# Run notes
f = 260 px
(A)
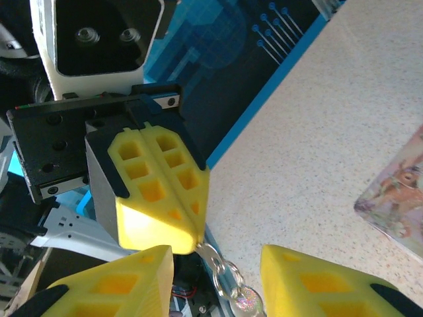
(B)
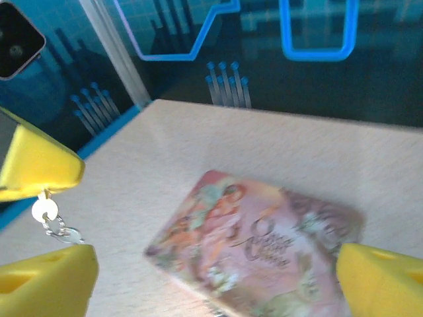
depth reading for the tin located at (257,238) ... 33.3 cm.
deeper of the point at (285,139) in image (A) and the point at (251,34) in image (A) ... The point at (251,34) in image (A).
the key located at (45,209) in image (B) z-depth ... 15.3 cm.
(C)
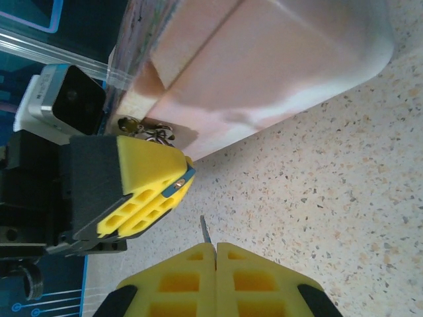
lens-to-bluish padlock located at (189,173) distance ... 15.4 cm.
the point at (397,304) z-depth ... 12.1 cm.
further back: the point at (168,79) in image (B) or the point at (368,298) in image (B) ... The point at (168,79) in image (B).
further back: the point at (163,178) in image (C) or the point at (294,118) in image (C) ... The point at (294,118) in image (C).
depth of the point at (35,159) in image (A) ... 12.8 cm.
